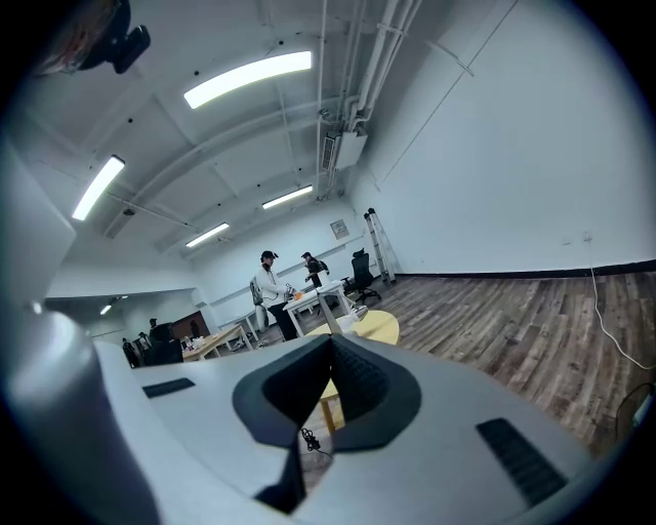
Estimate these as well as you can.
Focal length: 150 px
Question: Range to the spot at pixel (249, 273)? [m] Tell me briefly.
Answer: Along the camera's viewing axis, the spot at pixel (249, 273) is 4.48 m out.

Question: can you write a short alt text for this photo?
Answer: a wide fisheye view from a gripper of a white-walled room with wood-look flooring and people standing by a table.

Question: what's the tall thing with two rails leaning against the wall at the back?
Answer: it looks like a folded ladder.

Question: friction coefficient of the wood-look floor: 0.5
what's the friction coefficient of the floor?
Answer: it's 0.5

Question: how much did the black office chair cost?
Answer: i can't tell what the chair cost from a photo.

